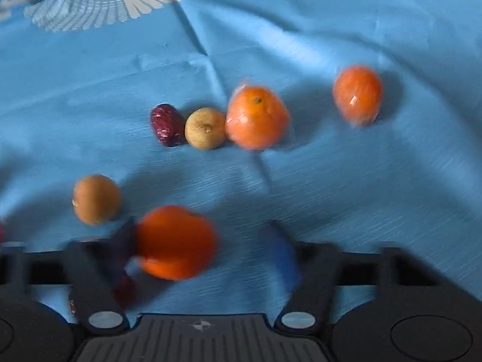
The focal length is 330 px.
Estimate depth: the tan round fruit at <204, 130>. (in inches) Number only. 7.6
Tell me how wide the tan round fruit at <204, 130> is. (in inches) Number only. 0.9
